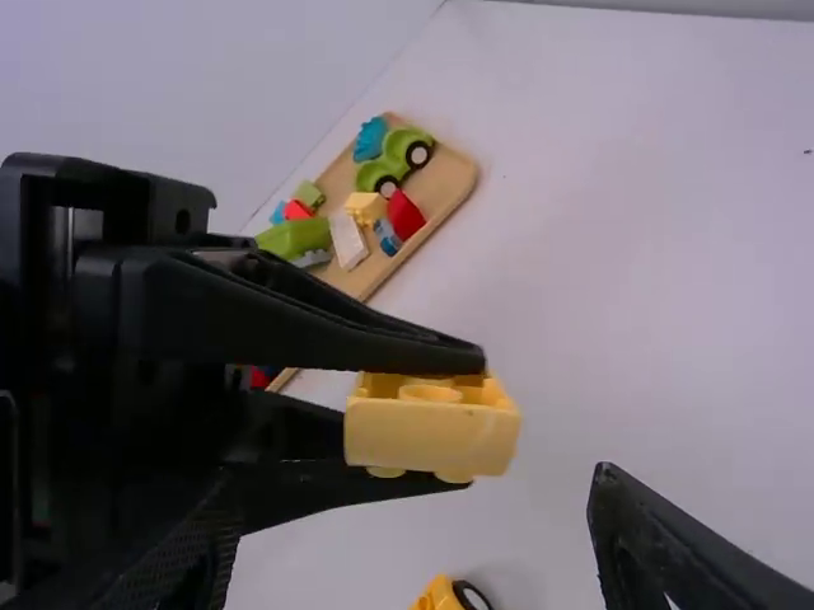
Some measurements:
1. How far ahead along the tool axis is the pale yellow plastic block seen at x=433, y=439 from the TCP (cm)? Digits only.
0.7
